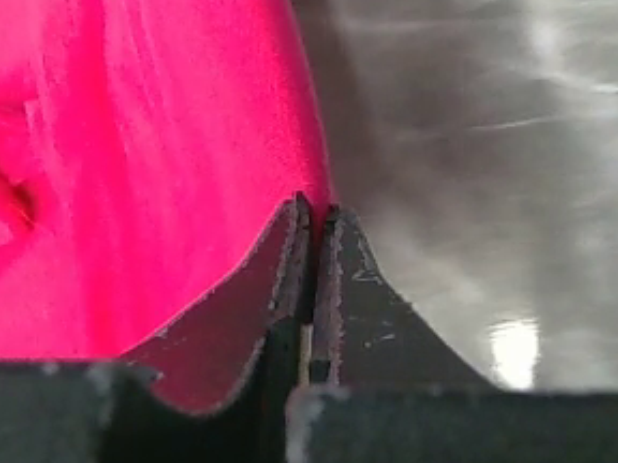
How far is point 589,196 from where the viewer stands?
0.246 metres

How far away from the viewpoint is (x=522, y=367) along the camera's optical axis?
255mm

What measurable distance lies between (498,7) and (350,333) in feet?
0.634

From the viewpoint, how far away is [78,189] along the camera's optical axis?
0.300 metres

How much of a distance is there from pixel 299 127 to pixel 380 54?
115 mm

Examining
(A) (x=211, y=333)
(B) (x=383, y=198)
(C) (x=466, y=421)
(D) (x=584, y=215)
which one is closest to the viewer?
(C) (x=466, y=421)

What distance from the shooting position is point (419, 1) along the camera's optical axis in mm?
268

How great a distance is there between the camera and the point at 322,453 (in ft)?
0.109

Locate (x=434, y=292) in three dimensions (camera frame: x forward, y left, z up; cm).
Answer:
(26.6, -4.0, -1.9)

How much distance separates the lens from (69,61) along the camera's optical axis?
30.4 cm

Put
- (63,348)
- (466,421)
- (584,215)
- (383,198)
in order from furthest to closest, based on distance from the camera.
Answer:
(63,348) → (383,198) → (584,215) → (466,421)

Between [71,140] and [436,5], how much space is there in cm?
13.7

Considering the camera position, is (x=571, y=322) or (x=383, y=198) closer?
(x=571, y=322)

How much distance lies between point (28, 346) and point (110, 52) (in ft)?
0.357

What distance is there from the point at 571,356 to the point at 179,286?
12.6 cm

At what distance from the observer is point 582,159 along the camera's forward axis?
24.7cm

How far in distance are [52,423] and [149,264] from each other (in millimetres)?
261

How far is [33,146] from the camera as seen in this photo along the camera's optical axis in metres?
0.315

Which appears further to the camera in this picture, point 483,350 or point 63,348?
point 63,348

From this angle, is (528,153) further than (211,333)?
Yes

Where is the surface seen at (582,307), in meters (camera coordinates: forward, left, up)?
(0.247, -0.081, -0.022)

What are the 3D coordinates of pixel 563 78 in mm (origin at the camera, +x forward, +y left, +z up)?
(249, -78, 47)

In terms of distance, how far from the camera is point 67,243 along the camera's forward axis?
1.002 feet
